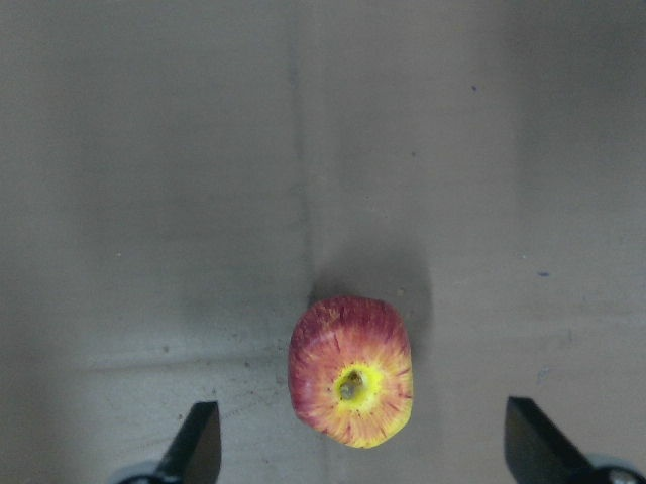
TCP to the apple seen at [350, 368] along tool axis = 56 millimeters
